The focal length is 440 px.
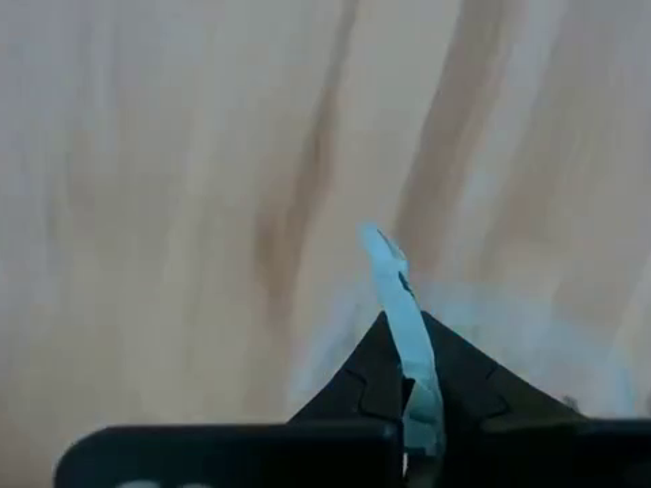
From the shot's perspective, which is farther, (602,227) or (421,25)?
(602,227)

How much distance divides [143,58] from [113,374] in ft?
0.436

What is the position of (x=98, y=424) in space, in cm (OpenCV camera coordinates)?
(-10.2, 8.2, 20.3)

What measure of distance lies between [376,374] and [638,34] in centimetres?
20.9

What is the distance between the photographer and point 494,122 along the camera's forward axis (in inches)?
7.43

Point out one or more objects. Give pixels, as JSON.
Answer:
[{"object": "pale green Stevia sachet", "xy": [388, 271]}]

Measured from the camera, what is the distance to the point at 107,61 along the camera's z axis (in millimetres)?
171

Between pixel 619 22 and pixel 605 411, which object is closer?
pixel 619 22

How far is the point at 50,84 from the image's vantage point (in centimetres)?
17.1

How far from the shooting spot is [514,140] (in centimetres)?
19.1

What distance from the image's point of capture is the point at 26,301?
0.188 m

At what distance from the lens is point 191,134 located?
17.9 cm

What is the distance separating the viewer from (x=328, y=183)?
7.42 inches

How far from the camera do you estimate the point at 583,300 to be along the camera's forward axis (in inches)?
8.38

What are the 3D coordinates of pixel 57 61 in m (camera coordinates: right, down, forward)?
(-0.098, -0.067, 0.169)

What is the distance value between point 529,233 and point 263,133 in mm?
130

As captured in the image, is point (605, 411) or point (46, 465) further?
point (605, 411)

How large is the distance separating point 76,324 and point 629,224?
26.0 centimetres
